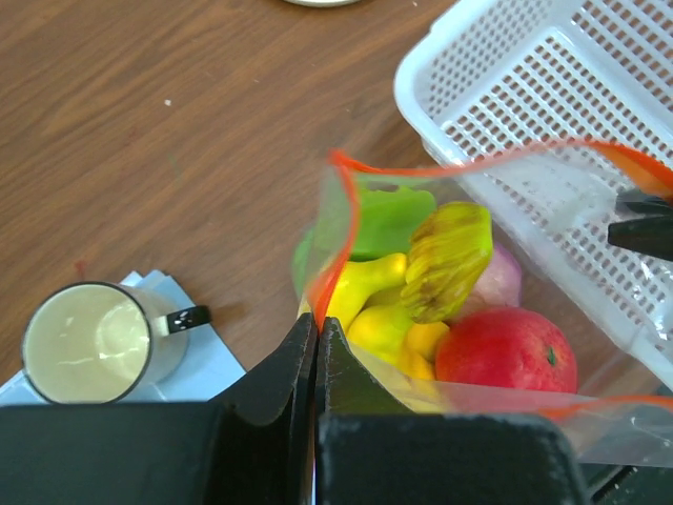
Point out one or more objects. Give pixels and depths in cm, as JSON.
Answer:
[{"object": "mug", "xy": [88, 341], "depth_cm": 34.1}, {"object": "red fruit", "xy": [505, 363], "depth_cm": 21.6}]

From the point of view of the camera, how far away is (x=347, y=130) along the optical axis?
0.395m

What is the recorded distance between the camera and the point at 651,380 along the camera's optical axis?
37.2 cm

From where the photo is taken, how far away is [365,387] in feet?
0.288

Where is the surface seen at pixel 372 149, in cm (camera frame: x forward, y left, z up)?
(39.3, -2.8, 10.2)

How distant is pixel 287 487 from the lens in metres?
0.064

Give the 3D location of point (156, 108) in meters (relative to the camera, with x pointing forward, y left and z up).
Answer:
(0.393, 0.181, 0.142)

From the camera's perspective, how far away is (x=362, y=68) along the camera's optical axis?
40.3 centimetres

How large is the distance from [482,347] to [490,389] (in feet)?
0.075

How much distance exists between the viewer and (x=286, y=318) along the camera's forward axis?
0.371 metres

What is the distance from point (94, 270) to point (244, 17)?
28.6 cm

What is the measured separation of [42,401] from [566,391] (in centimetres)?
40.5

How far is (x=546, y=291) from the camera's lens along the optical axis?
0.378 m

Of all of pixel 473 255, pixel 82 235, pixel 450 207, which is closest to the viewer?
pixel 473 255

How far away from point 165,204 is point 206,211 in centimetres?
3.9

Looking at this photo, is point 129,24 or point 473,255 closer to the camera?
point 473,255

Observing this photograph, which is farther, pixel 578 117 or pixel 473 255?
pixel 578 117

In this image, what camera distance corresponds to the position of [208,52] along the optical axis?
0.402 m
